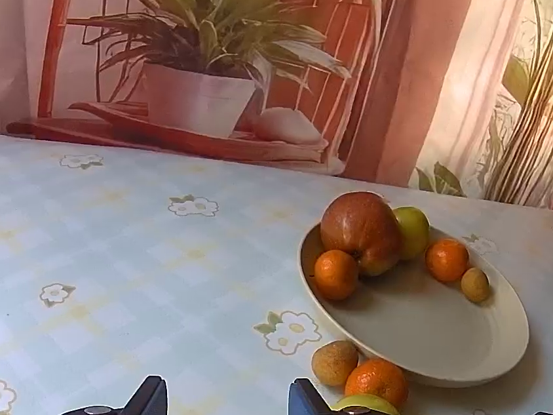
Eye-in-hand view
> If the large red apple near column 360, row 223 marks the destination, how far should the beige plate near column 407, row 318 travel left/right, up/down and forward/back as the camera sees it? I need it in inches. Positive means left and down and forward. Format: JSON
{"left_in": 1.5, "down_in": -2.8, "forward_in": 0.0}
> To reach the large red apple, which vertical direction in the picture must the tan fruit near column 334, row 360 travel? Format: JSON
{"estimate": "up"}
> Is the large red apple under 5 inches across? Format: JSON
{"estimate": true}
